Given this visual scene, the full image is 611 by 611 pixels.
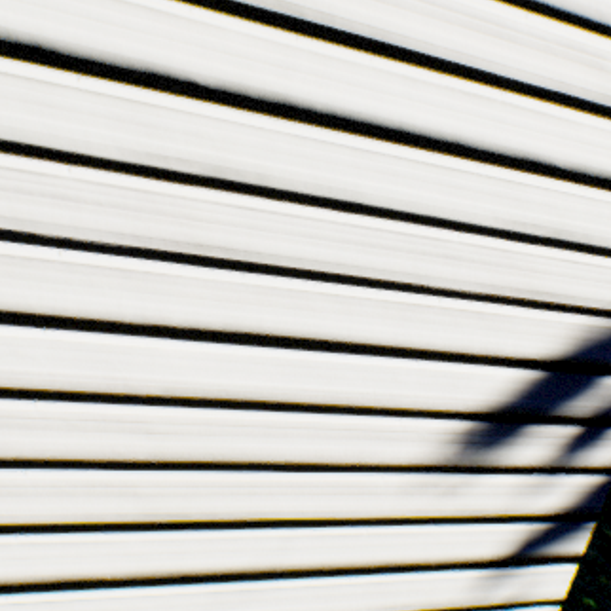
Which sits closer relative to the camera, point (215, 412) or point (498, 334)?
point (215, 412)

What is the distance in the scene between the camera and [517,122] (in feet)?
4.34

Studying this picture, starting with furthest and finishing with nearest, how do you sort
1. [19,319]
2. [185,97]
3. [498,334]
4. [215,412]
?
1. [498,334]
2. [215,412]
3. [19,319]
4. [185,97]

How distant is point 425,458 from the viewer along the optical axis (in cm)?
166

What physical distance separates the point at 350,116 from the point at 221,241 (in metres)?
0.37

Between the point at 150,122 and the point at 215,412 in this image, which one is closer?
the point at 150,122

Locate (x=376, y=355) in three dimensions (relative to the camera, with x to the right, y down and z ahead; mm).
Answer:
(173, 113, 1484)

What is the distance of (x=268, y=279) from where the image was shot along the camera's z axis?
1.32 metres

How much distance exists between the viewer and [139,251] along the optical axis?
122 cm

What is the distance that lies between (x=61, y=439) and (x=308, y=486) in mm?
603

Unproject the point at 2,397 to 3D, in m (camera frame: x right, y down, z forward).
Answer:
(-0.61, 0.18, 1.28)

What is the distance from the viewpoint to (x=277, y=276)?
1.33 meters

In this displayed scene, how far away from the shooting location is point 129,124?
1.11m

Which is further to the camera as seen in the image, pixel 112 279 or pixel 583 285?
pixel 583 285

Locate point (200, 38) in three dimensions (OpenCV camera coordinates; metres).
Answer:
(-0.19, -0.50, 1.08)

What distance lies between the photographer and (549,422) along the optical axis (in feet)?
5.70

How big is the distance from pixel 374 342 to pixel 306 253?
30cm

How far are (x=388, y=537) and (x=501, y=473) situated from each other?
37 centimetres

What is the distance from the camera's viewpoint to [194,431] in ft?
4.70

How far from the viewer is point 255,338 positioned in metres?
1.38

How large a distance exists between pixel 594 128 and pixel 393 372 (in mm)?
760

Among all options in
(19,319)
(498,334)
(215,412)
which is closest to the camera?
(19,319)

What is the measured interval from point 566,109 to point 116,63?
99 centimetres
